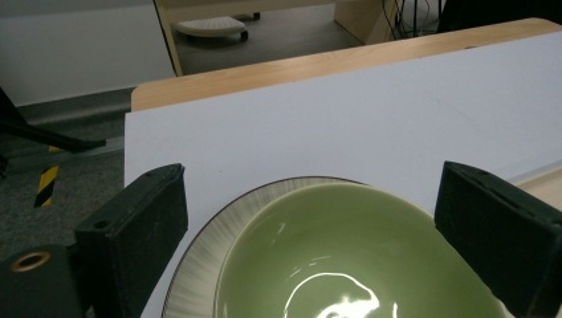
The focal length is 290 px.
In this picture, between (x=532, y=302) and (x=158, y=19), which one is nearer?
(x=532, y=302)

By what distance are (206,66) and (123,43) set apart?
422mm

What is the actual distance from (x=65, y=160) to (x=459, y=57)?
4.294 ft

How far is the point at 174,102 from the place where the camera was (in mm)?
361

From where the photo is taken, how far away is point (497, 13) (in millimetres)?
1088

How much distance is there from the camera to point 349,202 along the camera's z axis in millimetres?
163

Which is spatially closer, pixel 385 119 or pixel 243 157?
pixel 243 157

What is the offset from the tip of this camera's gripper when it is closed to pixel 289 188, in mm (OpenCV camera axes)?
(-3, 16, 101)

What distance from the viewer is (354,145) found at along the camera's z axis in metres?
0.285

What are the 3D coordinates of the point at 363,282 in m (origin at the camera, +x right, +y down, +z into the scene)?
(0.052, 0.078, 0.178)

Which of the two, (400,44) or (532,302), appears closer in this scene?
(532,302)

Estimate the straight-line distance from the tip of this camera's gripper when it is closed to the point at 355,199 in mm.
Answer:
60

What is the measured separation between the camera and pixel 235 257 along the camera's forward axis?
0.436 ft

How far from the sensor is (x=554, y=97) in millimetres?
350

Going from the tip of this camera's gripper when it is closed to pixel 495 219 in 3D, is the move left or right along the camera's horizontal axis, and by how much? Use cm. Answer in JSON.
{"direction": "right", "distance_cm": 4.4}

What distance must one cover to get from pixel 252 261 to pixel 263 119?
185 mm

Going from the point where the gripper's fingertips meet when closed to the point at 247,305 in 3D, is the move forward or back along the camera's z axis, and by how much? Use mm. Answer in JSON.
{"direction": "forward", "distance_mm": 35}

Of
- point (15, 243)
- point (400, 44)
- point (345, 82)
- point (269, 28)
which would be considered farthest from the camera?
point (269, 28)

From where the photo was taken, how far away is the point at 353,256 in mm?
180

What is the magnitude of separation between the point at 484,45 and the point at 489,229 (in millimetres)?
552

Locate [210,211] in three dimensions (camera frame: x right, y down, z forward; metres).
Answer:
(-0.055, 0.042, 0.228)

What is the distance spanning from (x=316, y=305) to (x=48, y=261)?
153mm

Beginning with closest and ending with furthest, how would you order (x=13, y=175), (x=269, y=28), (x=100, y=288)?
1. (x=100, y=288)
2. (x=13, y=175)
3. (x=269, y=28)

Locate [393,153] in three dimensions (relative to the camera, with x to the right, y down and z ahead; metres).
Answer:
(0.110, -0.005, 0.278)

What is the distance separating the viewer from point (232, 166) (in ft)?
0.860

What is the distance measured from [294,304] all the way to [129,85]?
133.7cm

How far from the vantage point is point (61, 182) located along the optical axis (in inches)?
40.96
